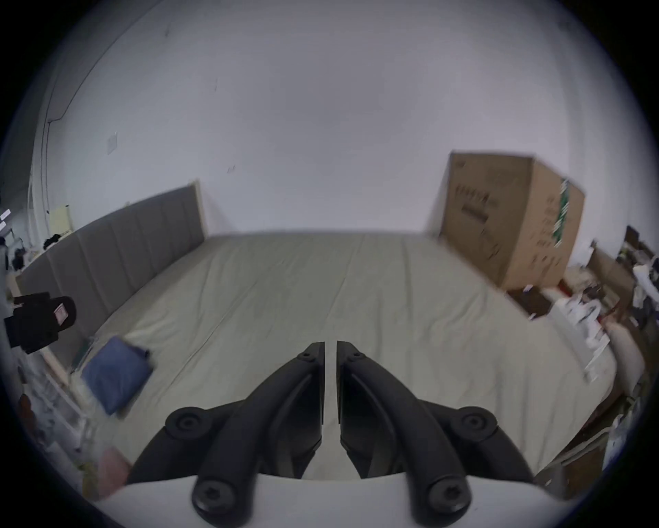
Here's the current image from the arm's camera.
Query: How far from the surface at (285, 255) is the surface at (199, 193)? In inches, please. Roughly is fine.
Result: 31 inches
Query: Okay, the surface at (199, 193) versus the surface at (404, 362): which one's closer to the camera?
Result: The surface at (404, 362)
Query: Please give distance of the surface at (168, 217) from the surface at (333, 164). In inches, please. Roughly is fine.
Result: 36 inches
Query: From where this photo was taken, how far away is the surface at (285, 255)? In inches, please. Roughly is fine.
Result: 33 inches
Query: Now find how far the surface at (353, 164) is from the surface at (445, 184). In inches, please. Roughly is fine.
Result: 22 inches
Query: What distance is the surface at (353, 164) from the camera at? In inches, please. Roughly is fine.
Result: 37 inches
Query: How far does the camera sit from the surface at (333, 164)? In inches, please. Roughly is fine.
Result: 38 inches
